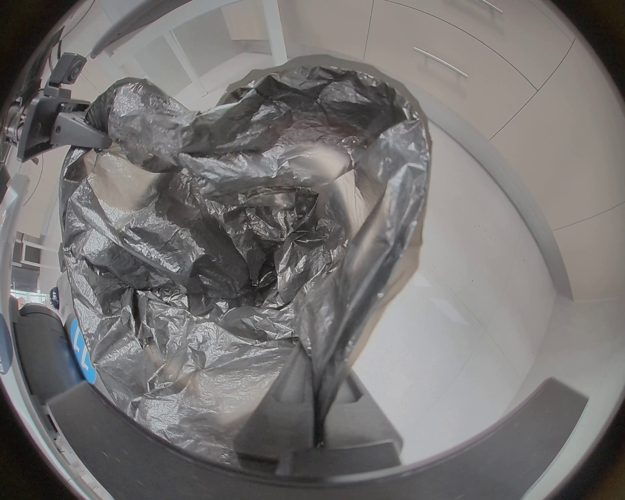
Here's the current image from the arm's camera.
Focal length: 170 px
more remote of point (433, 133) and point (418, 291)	point (433, 133)
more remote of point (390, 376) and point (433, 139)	point (433, 139)
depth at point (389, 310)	32 cm
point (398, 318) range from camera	32 cm
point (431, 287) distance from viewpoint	32 cm
